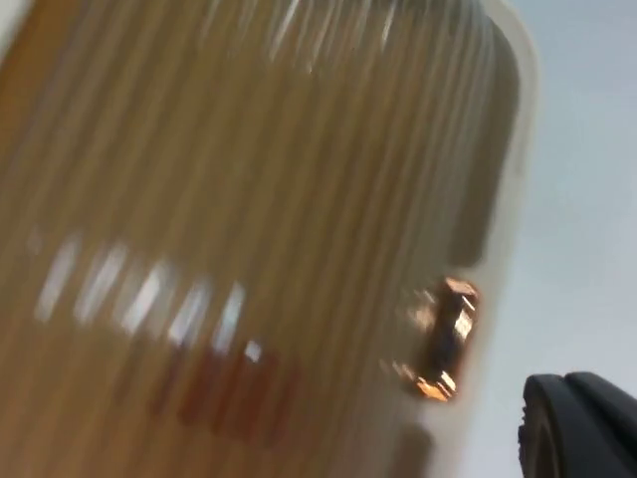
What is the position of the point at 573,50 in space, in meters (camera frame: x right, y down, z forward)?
(0.163, -0.130, 0.400)

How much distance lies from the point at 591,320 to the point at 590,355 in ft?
0.063

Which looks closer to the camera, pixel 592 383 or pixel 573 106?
pixel 592 383

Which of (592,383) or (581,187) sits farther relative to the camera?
(581,187)

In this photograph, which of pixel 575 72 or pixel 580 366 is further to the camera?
pixel 575 72

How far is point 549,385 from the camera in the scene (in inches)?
4.36

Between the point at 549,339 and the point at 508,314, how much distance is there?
0.084 feet

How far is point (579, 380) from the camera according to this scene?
0.370 ft

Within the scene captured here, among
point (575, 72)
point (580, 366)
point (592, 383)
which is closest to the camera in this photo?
point (592, 383)

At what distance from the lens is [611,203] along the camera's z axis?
0.358 metres

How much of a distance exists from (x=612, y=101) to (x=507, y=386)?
190 millimetres

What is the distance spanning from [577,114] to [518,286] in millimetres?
119

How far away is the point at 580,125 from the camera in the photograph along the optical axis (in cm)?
38.0

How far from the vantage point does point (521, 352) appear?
0.341m

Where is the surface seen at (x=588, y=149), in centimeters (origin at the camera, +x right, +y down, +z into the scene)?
(16.2, -6.1, 37.3)

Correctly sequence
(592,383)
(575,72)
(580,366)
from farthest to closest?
(575,72) → (580,366) → (592,383)

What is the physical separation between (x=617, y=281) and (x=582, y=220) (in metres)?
0.040

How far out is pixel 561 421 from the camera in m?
0.097

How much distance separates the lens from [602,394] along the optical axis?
0.347ft

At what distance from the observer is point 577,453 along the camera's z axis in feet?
0.285

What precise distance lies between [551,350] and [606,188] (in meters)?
0.103

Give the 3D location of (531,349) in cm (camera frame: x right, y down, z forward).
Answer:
(11.6, 5.5, 34.0)

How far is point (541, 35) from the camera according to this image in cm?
41.0
